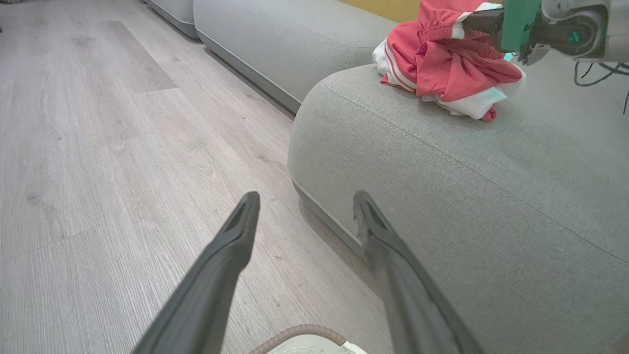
<question>Find the distance between the seat at (442, 172) and the camera. I need it in cm.</question>
<answer>Approx. 31.5 cm</answer>
<question>Find the distance between the spot at (503, 250) and the camera. I need it in cm.</question>
<answer>Approx. 28.1 cm</answer>
<question>Find the distance between the spot at (245, 162) and the camera. I need it in cm.</question>
<answer>Approx. 74.2 cm</answer>
<question>Find the distance between the spot at (69, 339) and the camera. I need it in cm.</question>
<answer>Approx. 35.7 cm</answer>
<question>Find the distance between the spot at (410, 96) and the camera. I need it in cm.</question>
<answer>Approx. 39.8 cm</answer>
<question>Find the distance between the spot at (550, 32) and the camera. I need it in cm.</question>
<answer>Approx. 26.8 cm</answer>
<question>How distant is the seat at (442, 172) from the spot at (69, 339), in cm?</question>
<answer>Approx. 62.8 cm</answer>
<question>From the camera, how far is the spot at (63, 247), in cm?</question>
<answer>Approx. 46.2 cm</answer>
